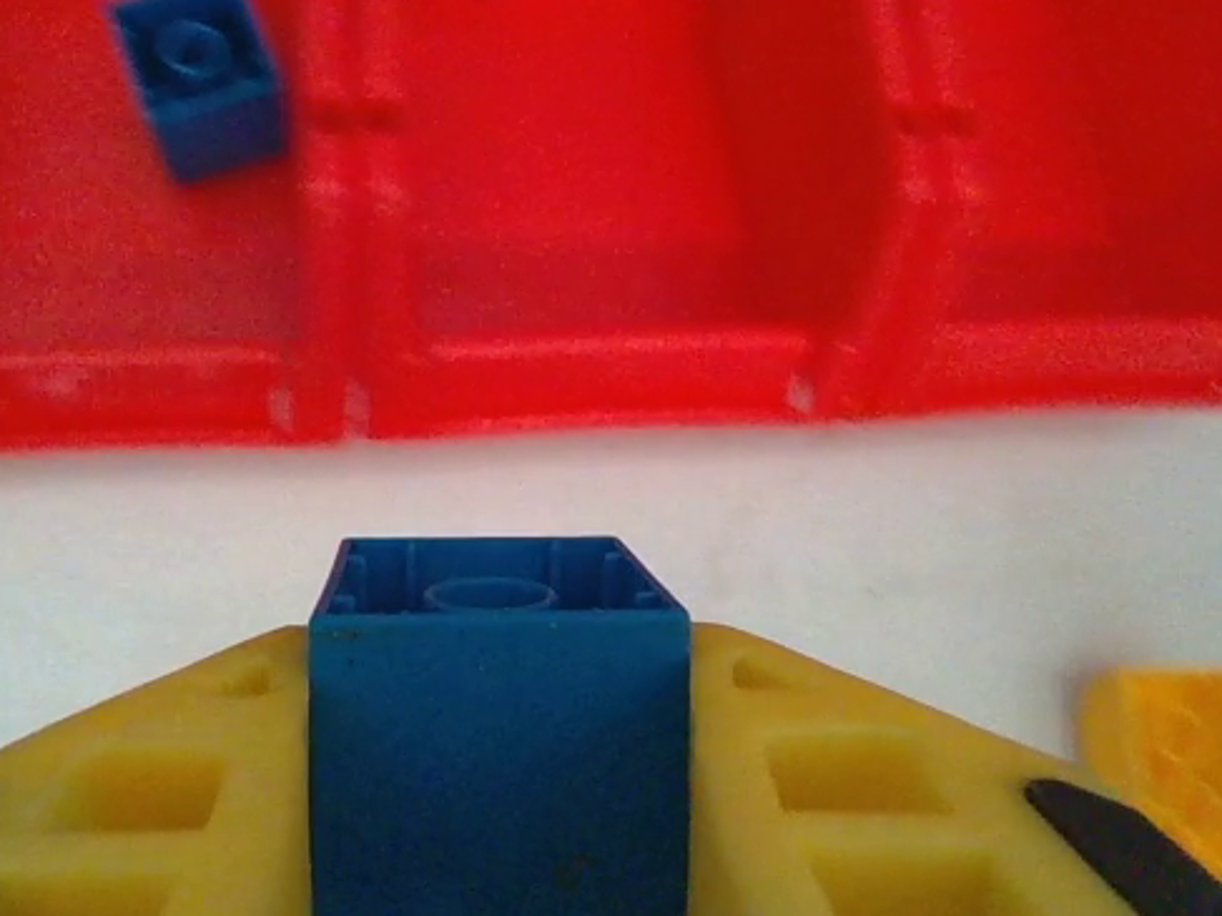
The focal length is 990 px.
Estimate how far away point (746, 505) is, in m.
0.262
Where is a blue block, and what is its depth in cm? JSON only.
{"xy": [498, 681], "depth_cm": 7.3}
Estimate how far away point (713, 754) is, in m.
0.069
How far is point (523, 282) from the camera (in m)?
0.267
